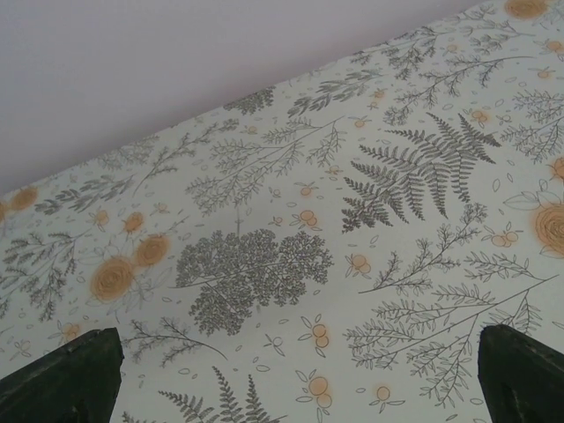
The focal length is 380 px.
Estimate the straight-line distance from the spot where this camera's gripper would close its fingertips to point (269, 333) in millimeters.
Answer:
196

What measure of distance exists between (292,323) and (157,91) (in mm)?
272

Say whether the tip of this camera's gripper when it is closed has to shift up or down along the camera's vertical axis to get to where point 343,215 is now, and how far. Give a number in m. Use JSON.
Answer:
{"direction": "up", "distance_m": 0.031}

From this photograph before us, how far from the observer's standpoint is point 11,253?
37.2 centimetres

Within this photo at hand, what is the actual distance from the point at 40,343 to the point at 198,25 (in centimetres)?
30.7

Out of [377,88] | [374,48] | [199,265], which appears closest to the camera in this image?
[199,265]

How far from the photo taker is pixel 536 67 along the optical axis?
1.161 ft

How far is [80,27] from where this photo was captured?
0.32 m

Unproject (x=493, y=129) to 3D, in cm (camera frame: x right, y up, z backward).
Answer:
(18.6, 7.2, -33.0)

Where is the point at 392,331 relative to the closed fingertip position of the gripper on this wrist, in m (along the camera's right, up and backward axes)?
(0.074, -0.050, -0.170)

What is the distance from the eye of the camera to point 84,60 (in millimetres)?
345

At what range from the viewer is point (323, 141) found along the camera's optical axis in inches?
14.24

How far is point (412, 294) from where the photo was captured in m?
0.28

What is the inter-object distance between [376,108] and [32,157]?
36.3 cm

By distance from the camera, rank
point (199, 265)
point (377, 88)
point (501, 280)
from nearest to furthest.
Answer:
point (501, 280)
point (199, 265)
point (377, 88)

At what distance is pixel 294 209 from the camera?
0.33 m

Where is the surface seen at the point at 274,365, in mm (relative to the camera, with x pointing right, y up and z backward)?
(-5, -109, -271)

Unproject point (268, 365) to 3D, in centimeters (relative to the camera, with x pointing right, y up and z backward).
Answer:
(-1.0, -11.0, -27.2)

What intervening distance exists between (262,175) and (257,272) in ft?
0.31

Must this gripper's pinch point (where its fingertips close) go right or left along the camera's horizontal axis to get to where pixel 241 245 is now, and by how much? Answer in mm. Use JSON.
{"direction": "left", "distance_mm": 39}

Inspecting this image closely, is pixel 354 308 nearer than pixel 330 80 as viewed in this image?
Yes

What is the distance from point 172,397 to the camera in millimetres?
275

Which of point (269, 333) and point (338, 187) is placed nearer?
point (269, 333)

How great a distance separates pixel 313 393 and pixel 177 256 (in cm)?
15.9

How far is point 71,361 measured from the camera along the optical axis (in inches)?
3.03

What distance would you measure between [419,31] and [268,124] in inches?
7.81

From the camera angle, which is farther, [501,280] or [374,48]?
[374,48]
